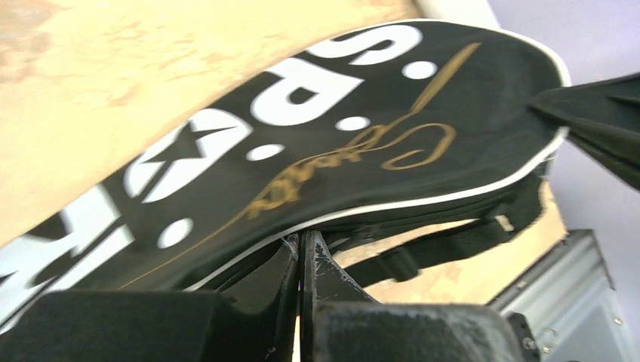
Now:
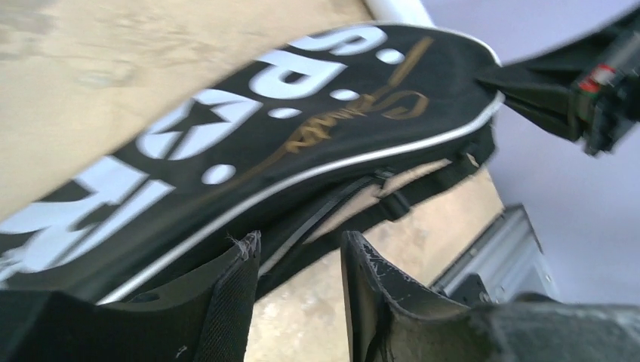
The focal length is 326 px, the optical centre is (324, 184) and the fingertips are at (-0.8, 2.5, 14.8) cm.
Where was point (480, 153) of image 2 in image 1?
[518, 215]
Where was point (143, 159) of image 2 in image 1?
[122, 196]
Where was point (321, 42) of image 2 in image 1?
[343, 47]
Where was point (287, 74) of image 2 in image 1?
[294, 91]
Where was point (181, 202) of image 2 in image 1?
[130, 265]
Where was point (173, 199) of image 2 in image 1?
[124, 260]
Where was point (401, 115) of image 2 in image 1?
[407, 160]
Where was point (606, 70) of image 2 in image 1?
out of view
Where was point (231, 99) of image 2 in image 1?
[225, 125]
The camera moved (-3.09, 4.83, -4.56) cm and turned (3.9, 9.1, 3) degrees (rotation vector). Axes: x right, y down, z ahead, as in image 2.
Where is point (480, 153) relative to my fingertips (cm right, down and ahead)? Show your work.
In image 1: (518, 215)
Lens distortion: small
Corrected for the turn = (518, 215) rotated by (-3.9, -9.1, -3) degrees = (456, 226)
Shift in y = 226 - 153 = 73 px
Pixels from centre = 226 - 184 = 42 px
Depth = (focal length * move down - pixels from centre * move ahead) / shift = (326 * 4.83 - 42 * (-4.56)) / 73 = (1574.58 - (-191.52)) / 73 = 1766.1 / 73 = 24.2 cm
Right of the camera = (x - centre x) * depth / focal length = (480 - 324) * 24.2 / 326 = 11.6 cm
Down from the camera = (y - centre y) * depth / focal length = (153 - 184) * 24.2 / 326 = -2.3 cm
Offset = (right, down, depth) - fingertips = (11.6, -2.3, 24.2) - (-0.8, 2.5, 14.8) = (12.4, -4.8, 9.4) cm
Is that point where the fingertips would close? no
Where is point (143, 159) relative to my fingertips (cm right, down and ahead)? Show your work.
In image 1: (122, 196)
Lens distortion: small
Corrected for the turn = (122, 196) rotated by (-3.9, -9.1, -3) degrees = (42, 235)
Shift in x = 42 - 143 = -101 px
Pixels from centre = 42 - 324 = -282 px
Depth = (focal length * move right - pixels from centre * move ahead) / shift = (326 * (-3.09) - (-282) * (-4.56)) / (-101) = (-1007.34 - 1285.92) / (-101) = -2293.26 / (-101) = 22.7 cm
Right of the camera = (x - centre x) * depth / focal length = (143 - 324) * 22.7 / 326 = -12.6 cm
Down from the camera = (y - centre y) * depth / focal length = (159 - 184) * 22.7 / 326 = -1.7 cm
Offset = (right, down, depth) - fingertips = (-12.6, -1.7, 22.7) - (-0.8, 2.5, 14.8) = (-11.8, -4.2, 7.9) cm
Is that point where the fingertips would close? no
